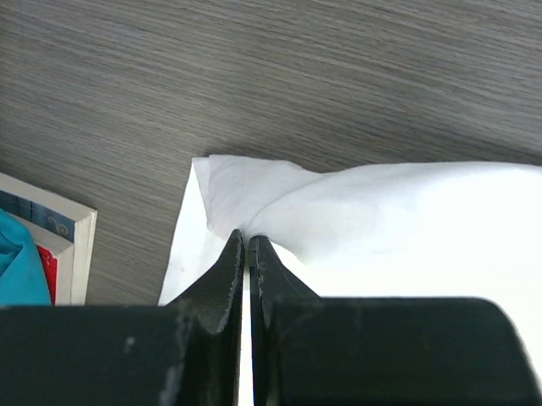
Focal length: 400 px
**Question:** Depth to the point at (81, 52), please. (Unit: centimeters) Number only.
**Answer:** 23.8

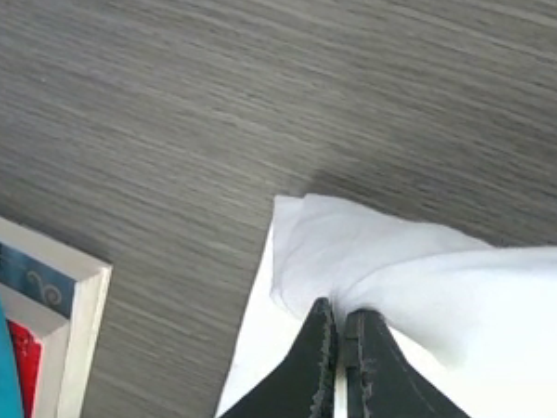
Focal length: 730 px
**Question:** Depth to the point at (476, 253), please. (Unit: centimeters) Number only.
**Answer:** 20.9

